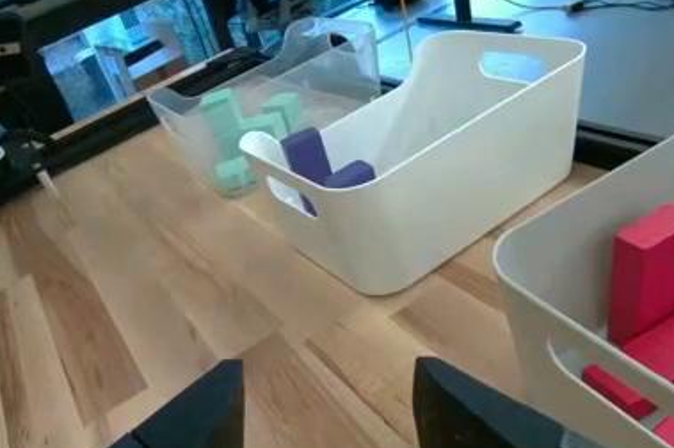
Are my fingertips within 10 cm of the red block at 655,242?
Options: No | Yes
No
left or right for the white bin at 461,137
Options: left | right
right
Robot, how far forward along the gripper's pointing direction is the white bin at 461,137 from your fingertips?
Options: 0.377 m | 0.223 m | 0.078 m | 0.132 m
0.223 m
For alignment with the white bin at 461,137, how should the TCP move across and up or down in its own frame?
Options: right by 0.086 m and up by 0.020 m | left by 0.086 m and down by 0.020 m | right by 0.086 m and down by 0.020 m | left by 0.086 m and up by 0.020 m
right by 0.086 m and up by 0.020 m
